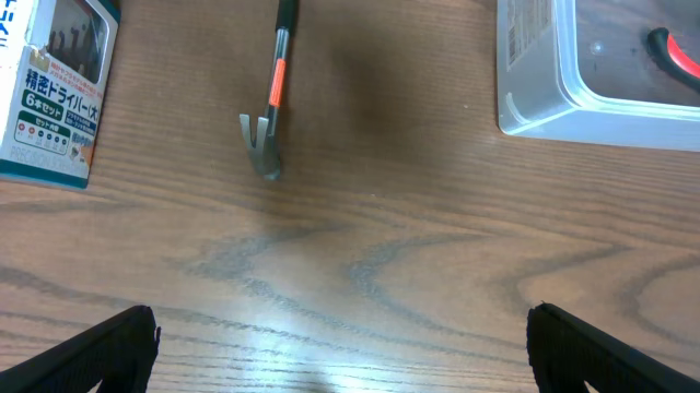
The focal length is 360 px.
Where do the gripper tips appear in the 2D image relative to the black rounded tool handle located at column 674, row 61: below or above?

below

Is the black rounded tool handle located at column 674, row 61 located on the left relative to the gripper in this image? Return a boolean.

false

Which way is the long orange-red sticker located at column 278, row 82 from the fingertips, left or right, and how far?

4.9 cm to the left

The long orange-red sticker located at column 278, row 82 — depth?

23.7 cm

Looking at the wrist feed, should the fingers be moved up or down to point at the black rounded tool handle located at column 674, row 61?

up

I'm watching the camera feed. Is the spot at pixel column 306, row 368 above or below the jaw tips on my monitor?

below

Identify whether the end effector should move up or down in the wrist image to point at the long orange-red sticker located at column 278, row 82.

up

